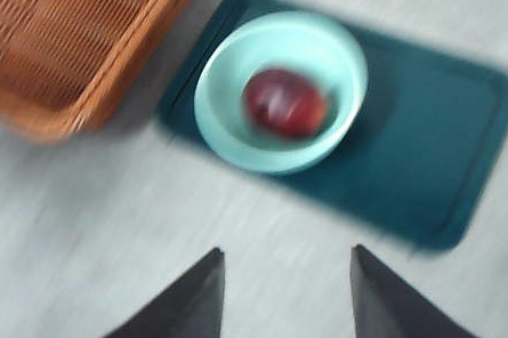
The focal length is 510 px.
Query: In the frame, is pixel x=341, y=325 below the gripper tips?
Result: Yes.
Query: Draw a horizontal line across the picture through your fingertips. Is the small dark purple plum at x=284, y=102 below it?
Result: No.
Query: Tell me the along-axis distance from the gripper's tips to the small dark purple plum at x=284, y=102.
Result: 0.250 m ahead.
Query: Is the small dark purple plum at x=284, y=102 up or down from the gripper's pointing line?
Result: Shift down.
